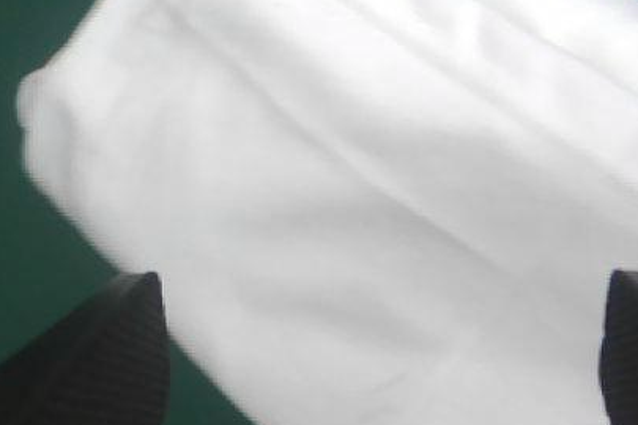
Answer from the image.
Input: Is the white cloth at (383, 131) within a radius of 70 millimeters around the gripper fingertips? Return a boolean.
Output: false
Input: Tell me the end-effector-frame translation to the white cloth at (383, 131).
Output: right: 3 millimeters / down: 20 millimeters / forward: 136 millimeters
